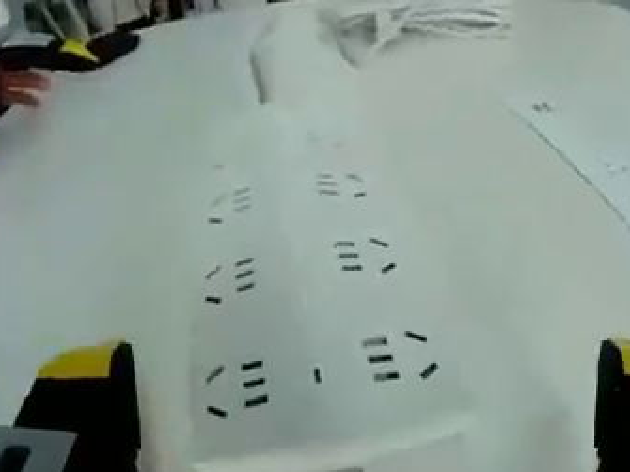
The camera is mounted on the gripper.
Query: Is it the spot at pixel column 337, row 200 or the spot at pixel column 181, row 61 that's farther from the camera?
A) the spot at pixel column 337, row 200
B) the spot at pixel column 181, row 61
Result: B
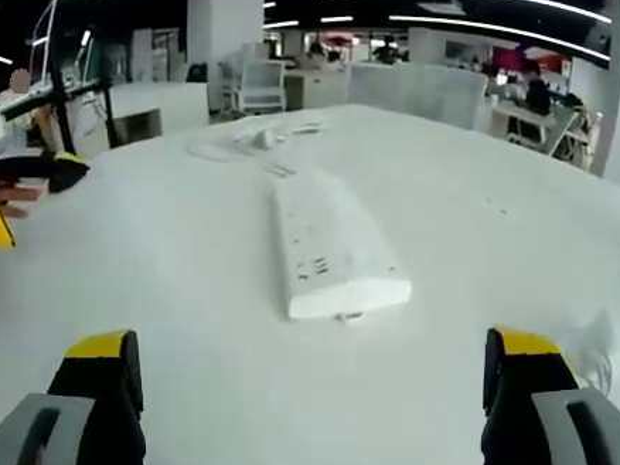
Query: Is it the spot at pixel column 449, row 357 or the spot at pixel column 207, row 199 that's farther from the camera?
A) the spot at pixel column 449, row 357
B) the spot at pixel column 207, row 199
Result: B
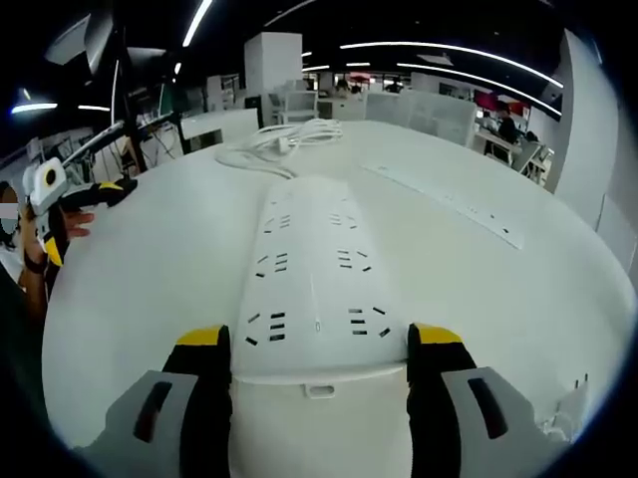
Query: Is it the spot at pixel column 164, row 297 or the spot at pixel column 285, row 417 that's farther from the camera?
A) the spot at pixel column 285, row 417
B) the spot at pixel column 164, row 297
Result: B
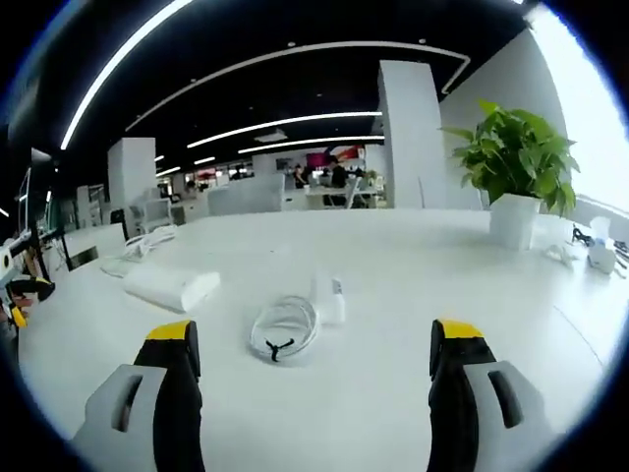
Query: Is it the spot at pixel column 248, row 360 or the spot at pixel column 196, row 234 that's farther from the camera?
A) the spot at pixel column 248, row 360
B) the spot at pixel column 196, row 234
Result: B
